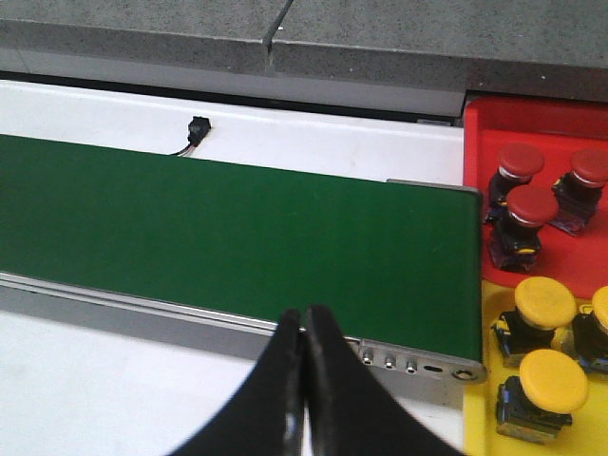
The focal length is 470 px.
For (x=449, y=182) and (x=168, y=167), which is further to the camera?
(x=449, y=182)

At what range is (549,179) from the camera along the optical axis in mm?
482

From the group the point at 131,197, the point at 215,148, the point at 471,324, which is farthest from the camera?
the point at 215,148

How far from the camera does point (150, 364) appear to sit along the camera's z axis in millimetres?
382

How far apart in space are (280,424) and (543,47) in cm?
52.1

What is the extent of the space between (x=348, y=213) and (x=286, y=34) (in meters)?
0.251

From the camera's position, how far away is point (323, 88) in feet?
1.849

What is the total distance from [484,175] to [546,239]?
0.093m

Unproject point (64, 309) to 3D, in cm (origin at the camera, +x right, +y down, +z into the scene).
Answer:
(-21.1, 8.2, 42.1)

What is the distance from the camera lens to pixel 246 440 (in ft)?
0.209

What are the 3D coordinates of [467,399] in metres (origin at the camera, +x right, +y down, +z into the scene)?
(0.114, 0.125, 0.323)

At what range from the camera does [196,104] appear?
60.9 centimetres

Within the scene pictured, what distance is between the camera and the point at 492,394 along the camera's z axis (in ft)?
1.122

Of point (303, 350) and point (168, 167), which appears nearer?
point (303, 350)

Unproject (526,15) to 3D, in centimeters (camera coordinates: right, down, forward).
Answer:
(25.0, -22.3, 52.4)

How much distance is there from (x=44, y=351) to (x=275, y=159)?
0.292 meters

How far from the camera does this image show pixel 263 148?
54.7 cm

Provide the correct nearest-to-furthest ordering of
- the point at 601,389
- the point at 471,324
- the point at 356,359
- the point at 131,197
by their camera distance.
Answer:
the point at 356,359
the point at 471,324
the point at 601,389
the point at 131,197

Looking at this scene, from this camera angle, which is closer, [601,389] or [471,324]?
[471,324]

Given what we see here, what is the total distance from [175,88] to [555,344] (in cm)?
51.9

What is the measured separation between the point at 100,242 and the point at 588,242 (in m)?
0.424

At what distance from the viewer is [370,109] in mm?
574

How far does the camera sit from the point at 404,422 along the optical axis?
0.068 metres
